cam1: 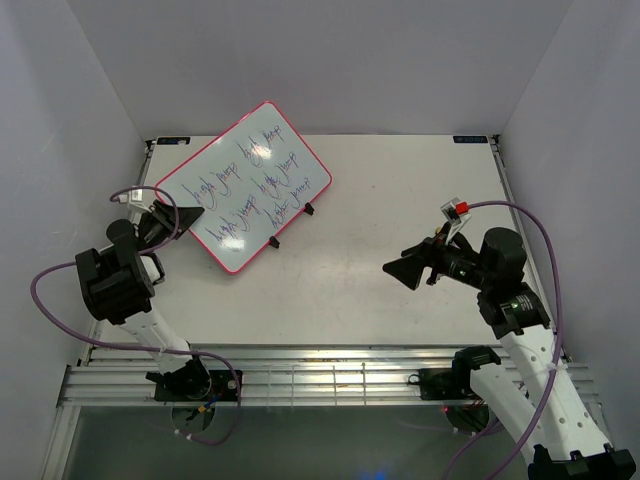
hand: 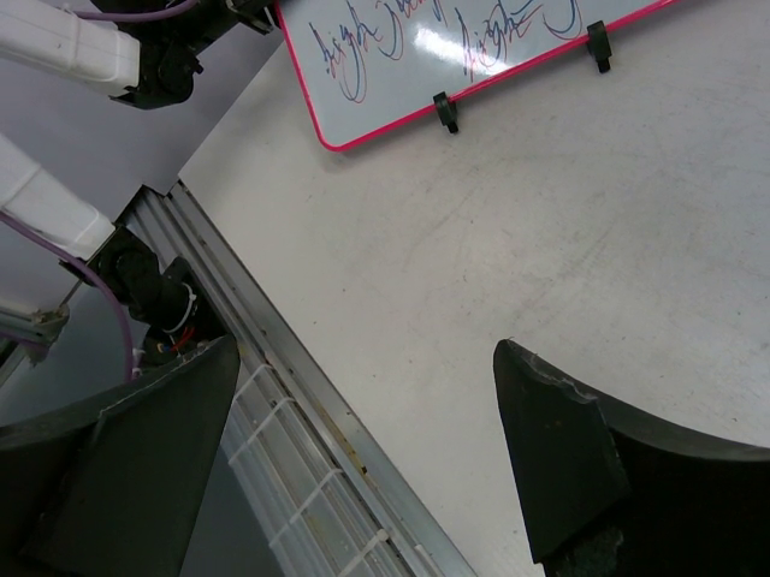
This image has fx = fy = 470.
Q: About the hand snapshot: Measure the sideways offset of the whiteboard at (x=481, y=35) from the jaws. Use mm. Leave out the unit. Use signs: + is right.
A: 95
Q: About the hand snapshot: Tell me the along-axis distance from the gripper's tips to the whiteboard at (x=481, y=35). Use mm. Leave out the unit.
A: 390
